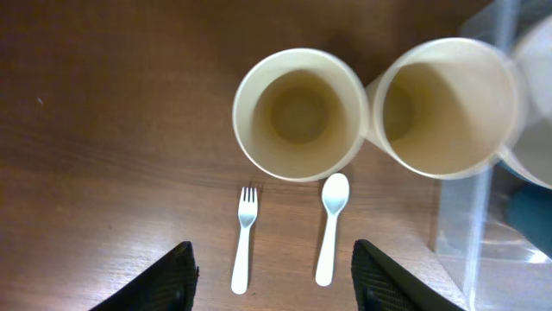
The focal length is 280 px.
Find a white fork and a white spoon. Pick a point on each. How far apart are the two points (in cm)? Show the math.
White fork: pixel (247, 208), depth ≈ 37.8 cm
White spoon: pixel (336, 186), depth ≈ 35.8 cm
Offset in the image plane ≈ 12.0 cm
Depth offset = 37.8 − 35.8 = 2.0 cm
Distance = √(offset in the image plane² + depth offset²) = √(12.0² + 2.0²) = 12.2 cm
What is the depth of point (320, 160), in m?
0.232
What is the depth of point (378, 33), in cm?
33.4
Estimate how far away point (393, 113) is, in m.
0.344
